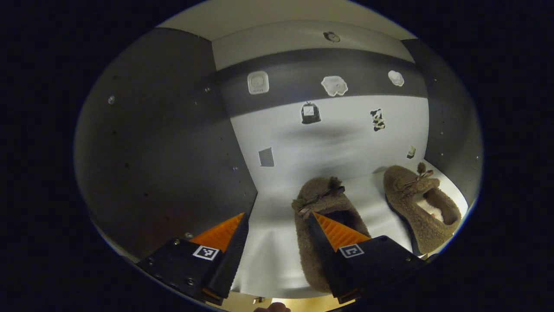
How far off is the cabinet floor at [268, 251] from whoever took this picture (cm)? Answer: Estimated at 17.5 centimeters.
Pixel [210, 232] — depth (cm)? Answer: About 9.4 centimeters from the camera.
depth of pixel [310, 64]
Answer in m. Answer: About 0.178 meters.
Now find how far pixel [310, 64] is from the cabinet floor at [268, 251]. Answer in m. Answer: approx 0.356 meters
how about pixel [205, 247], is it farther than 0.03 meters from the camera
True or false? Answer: true
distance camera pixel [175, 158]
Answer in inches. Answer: I'd say 4.5 inches.
